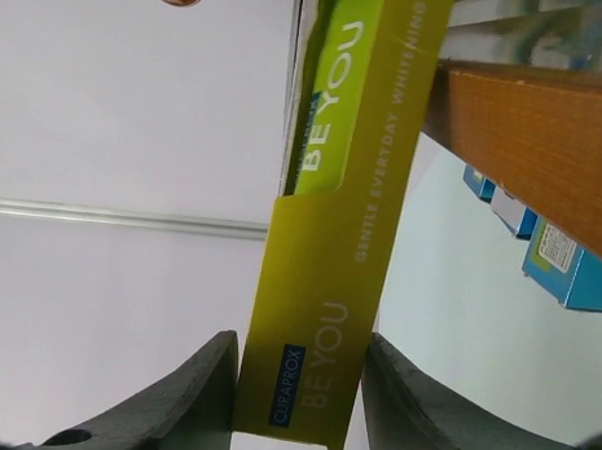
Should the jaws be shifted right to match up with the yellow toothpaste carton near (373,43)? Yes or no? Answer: yes
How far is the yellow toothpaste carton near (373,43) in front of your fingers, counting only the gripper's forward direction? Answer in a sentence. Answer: For the fingertips to be even with the yellow toothpaste carton near (373,43), the arm must advance 2.8 cm.
